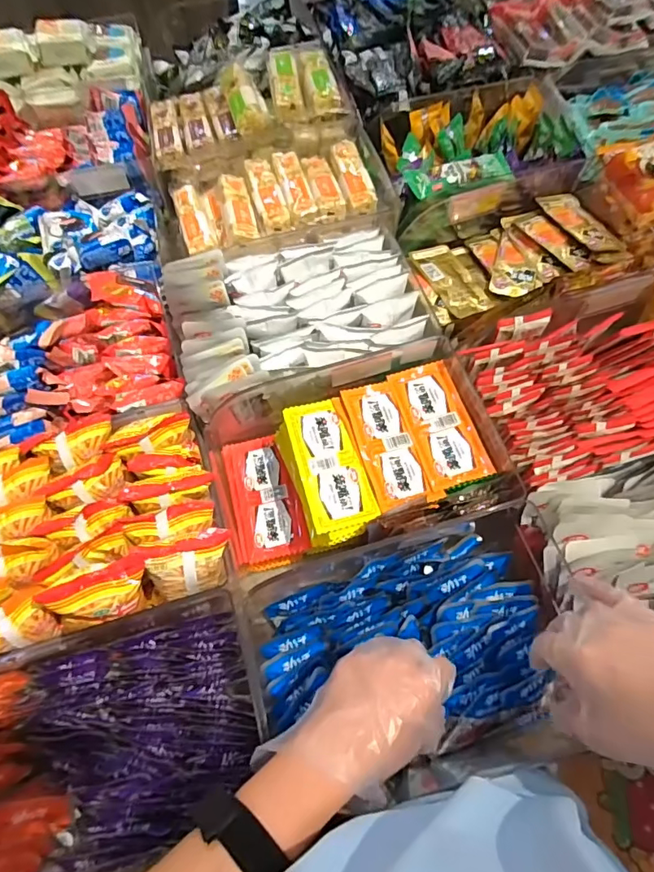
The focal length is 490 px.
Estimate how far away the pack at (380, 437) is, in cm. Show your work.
Opposite edges: (364, 385), (409, 506)
Physical span ≈ 13.4 cm
Apparent span = √((409 − 364)² + (506 − 385)²) = 129 px
Distance = focal length × physical span / apparent span = 490 × 13.4 / 129 = 50.9 cm
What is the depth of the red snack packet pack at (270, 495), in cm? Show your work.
Opposite edges: (250, 440), (278, 566)
Physical span ≈ 15.1 cm
Apparent span = √((278 − 250)² + (566 − 440)²) = 129 px
Distance = focal length × physical span / apparent span = 490 × 15.1 / 129 = 57.4 cm
